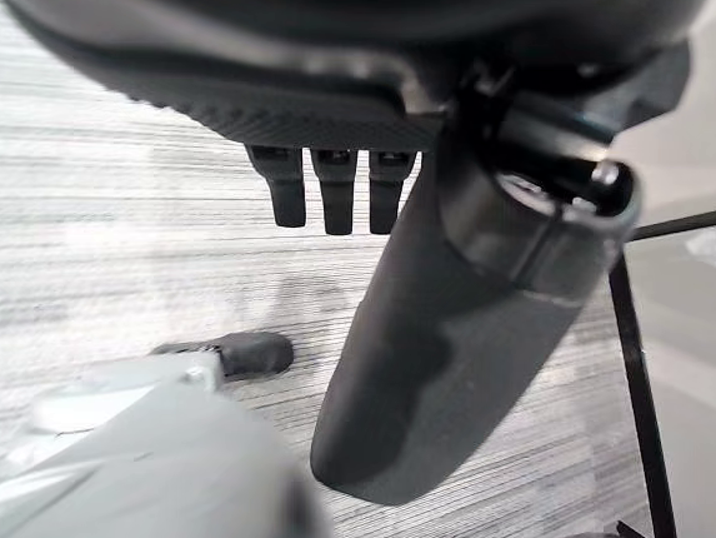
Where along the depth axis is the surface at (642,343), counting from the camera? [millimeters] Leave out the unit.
817
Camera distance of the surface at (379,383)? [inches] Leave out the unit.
2.7
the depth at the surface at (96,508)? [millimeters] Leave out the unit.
141
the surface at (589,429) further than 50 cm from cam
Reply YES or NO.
YES
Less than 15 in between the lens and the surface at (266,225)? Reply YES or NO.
NO
